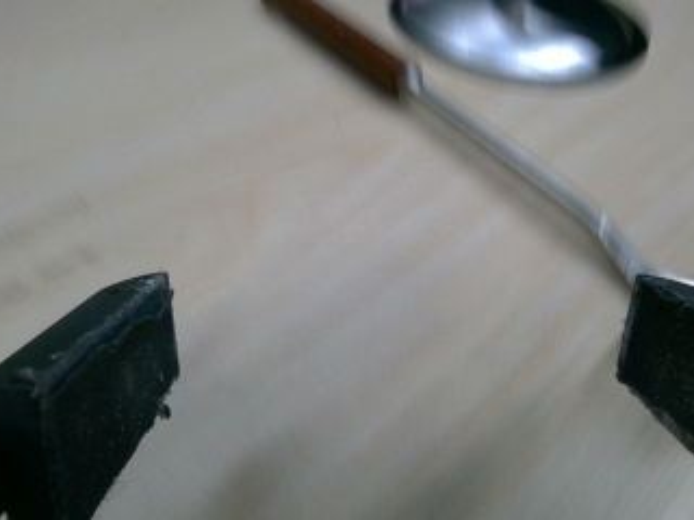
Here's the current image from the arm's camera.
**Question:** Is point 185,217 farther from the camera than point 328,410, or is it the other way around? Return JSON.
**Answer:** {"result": "point 185,217"}

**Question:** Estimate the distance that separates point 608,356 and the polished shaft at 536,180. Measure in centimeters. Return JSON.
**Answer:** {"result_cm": 8.5}

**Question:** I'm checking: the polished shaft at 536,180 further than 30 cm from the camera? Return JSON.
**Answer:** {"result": false}

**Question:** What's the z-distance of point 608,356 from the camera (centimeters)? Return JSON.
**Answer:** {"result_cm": 15.4}

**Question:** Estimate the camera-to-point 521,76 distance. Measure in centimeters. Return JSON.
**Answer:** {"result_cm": 25.7}

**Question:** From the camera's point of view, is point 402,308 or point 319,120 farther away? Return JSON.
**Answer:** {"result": "point 319,120"}

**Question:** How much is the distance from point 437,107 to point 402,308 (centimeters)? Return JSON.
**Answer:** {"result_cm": 12.4}

